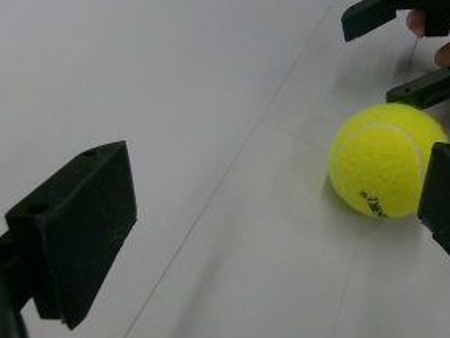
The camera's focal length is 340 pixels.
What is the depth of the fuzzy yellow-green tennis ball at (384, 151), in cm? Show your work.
Physical size ≈ 6.2 cm
Opposite edges: (359, 211), (404, 106)
Apparent size = √((404 - 359)² + (211 - 106)²) = 114 px
Distance = focal length · physical size / apparent size = 340 · 6.2 / 114 = 18.5 cm
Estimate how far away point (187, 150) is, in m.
0.22
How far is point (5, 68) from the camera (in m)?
0.22
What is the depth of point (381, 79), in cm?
30.4
